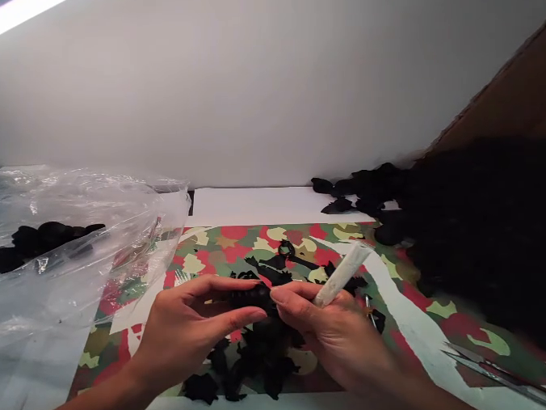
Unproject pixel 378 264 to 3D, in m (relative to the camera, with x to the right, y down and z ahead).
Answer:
(0.152, 0.119, 0.447)

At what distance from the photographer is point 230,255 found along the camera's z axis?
1.352ft

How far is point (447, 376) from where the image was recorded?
1.119 feet

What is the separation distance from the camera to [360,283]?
0.413 m

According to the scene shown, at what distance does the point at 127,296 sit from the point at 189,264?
4.12 inches

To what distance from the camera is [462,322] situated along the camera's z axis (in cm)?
40.0

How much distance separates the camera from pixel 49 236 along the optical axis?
324 millimetres

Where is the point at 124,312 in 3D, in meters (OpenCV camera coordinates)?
(-0.197, 0.192, 0.309)

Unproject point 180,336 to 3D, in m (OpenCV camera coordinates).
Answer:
(-0.077, 0.143, 0.202)

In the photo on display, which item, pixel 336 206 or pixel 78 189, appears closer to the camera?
pixel 78 189

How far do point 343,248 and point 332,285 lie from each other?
0.711 ft

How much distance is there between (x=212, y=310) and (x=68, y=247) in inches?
9.75

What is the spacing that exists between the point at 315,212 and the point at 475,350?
297mm

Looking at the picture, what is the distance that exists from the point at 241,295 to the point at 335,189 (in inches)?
15.89

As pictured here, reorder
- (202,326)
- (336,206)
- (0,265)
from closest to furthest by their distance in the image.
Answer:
(202,326)
(0,265)
(336,206)

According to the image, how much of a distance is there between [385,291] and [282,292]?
228 millimetres

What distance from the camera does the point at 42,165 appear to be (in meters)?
0.382

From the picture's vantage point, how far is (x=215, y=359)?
29.5 cm

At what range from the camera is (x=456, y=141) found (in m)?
0.546

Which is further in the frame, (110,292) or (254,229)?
(254,229)

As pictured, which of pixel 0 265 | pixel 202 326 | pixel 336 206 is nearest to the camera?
pixel 202 326

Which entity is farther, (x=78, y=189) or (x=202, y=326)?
(x=78, y=189)

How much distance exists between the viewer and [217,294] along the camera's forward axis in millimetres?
259
